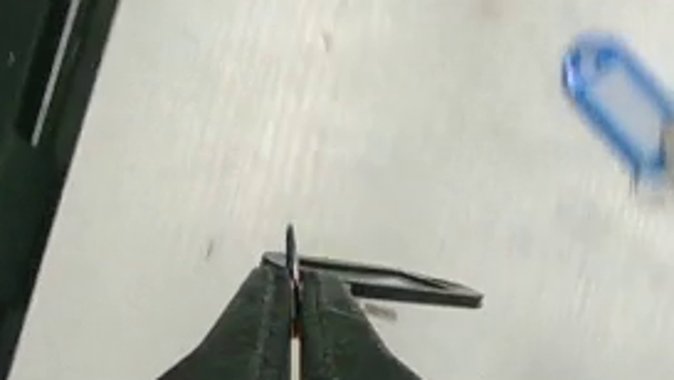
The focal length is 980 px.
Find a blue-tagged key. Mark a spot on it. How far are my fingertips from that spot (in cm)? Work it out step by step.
Where the fingertips would meet: at (294, 299), depth: about 14.9 cm
Blue-tagged key: at (611, 87), depth: about 30.4 cm
Forward = object depth - fingertip depth = 30.4 - 14.9 = 15.5 cm
Right of the fingertips: about 9.6 cm
Down from the fingertips: about -4.7 cm
Straight-line distance = sqrt(forward^2 + right^2 + down^2) = sqrt(15.5^2 + 9.6^2 + (-4.7)^2) = 18.8 cm
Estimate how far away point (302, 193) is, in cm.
31.9
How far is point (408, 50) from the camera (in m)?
0.318
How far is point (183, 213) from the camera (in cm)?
32.5
